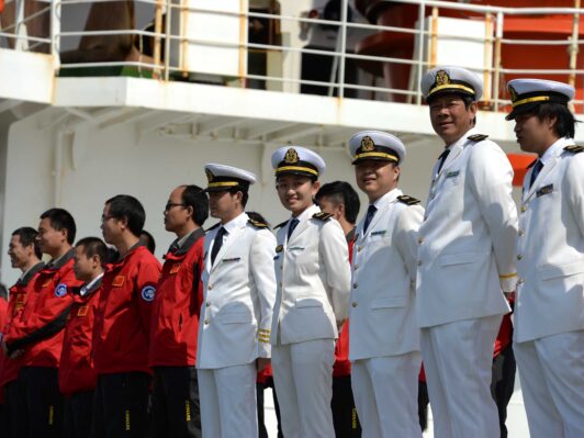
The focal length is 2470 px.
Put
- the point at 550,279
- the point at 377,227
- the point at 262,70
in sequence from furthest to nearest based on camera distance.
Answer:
the point at 262,70 → the point at 377,227 → the point at 550,279

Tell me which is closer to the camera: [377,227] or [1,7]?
[377,227]

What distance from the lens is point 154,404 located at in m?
14.3

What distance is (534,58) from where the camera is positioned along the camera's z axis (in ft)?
72.5

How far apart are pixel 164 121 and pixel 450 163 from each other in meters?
9.12

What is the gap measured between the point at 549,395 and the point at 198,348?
362 centimetres

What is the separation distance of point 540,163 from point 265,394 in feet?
26.1

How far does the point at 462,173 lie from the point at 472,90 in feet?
1.65

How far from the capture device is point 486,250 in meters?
10.5

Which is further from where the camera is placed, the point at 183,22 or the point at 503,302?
the point at 183,22

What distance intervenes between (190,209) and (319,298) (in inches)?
81.6

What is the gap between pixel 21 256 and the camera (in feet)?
58.8

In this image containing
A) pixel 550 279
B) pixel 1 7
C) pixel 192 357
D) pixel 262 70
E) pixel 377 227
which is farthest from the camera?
pixel 262 70

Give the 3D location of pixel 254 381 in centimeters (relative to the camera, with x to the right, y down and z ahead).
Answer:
(-20, 87, 1327)

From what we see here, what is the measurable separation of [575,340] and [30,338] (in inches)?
276

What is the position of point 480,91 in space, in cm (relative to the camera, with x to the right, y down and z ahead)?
(85, -57, 1114)

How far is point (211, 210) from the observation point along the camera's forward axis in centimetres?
1397

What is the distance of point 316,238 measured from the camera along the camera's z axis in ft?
42.4

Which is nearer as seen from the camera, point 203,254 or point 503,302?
point 503,302

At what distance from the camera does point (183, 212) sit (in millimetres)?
14676

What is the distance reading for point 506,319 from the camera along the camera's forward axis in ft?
48.0

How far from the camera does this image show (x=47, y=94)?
19059mm

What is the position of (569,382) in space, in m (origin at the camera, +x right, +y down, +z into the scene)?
(1.10, 0.65, 9.80)
